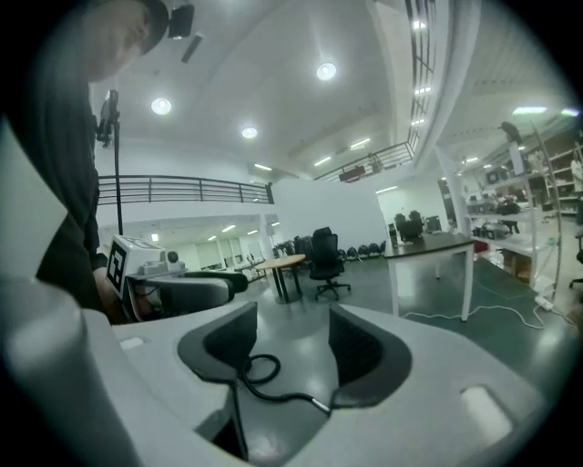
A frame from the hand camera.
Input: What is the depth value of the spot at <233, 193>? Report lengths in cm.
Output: 438.4 cm
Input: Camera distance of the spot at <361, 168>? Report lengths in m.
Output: 5.036 m
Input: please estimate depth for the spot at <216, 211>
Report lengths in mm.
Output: 3760 mm
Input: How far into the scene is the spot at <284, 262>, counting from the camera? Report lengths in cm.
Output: 227.9 cm
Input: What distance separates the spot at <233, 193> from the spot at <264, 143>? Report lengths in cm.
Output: 235.8 cm
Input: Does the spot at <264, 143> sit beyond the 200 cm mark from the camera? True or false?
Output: true
